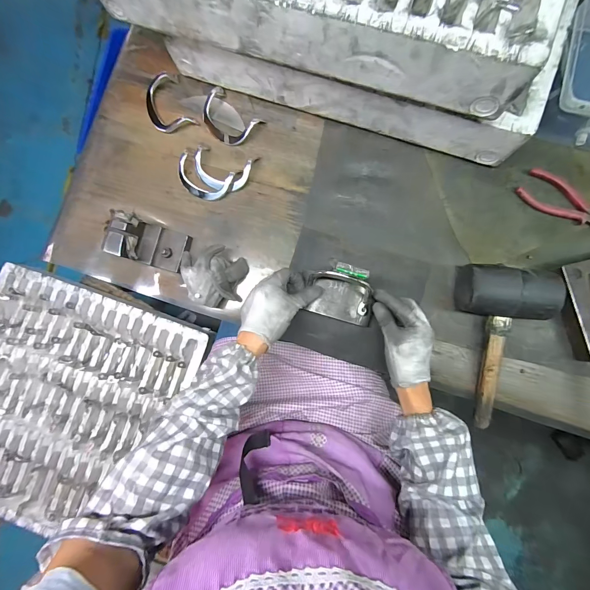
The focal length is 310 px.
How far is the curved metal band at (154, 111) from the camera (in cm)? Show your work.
Opposite edges: (152, 79), (179, 130)
Real span ~ 9.7 cm
Span in the image = sqrt((179 - 152)**2 + (130 - 79)**2) = 58 px
Depth = focal length * real span / span in the image = 310 * 9.7 / 58 = 51.8 cm
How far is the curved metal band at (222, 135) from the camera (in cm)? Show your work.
Opposite edges: (205, 100), (249, 136)
Real span ~ 9.3 cm
Span in the image = sqrt((249 - 205)**2 + (136 - 100)**2) = 57 px
Depth = focal length * real span / span in the image = 310 * 9.3 / 57 = 50.6 cm
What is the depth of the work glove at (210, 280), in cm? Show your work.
Opposite edges: (180, 271), (249, 271)
Real span ~ 10.3 cm
Span in the image = 249 - 180 = 69 px
Depth = focal length * real span / span in the image = 310 * 10.3 / 69 = 46.3 cm
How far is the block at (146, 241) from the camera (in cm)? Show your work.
Opposite edges: (105, 225), (189, 250)
Real span ~ 13.2 cm
Span in the image = sqrt((189 - 105)**2 + (250 - 225)**2) = 88 px
Depth = focal length * real span / span in the image = 310 * 13.2 / 88 = 46.5 cm
